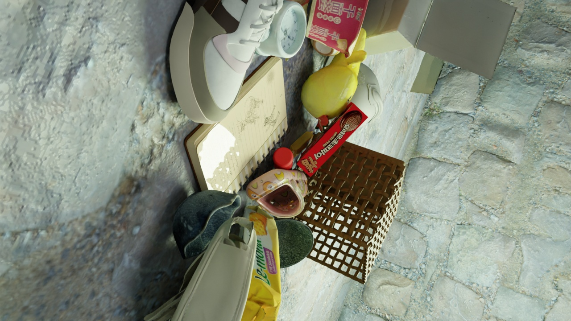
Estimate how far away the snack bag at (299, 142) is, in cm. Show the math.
Edge pixels: (313, 131), (292, 152)
Physical size across the view ≈ 6.3 cm
Size in pixels = √((313 − 292)² + (152 − 131)²) = 30 px
Focal length ≈ 410 px
Distance from the camera = focal length × physical size ÷ size in pixels = 410 × 6.3 ÷ 30 = 86.1 cm
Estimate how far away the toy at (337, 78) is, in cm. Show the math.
Edge pixels: (362, 29), (322, 128)
Physical size across the view ≈ 20.7 cm
Size in pixels = √((362 − 322)² + (128 − 29)²) = 107 px
Distance from the camera = focal length × physical size ÷ size in pixels = 410 × 20.7 ÷ 107 = 79.3 cm
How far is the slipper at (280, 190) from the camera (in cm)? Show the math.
Edge pixels: (246, 190), (307, 190)
Physical size across the view ≈ 11.3 cm
Size in pixels = 307 − 246 = 61 px
Distance from the camera = focal length × physical size ÷ size in pixels = 410 × 11.3 ÷ 61 = 76.0 cm
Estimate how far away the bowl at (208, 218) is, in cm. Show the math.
Edge pixels: (237, 194), (183, 258)
Physical size across the view ≈ 11.4 cm
Size in pixels = √((237 − 183)² + (258 − 194)²) = 84 px
Distance from the camera = focal length × physical size ÷ size in pixels = 410 × 11.4 ÷ 84 = 55.6 cm
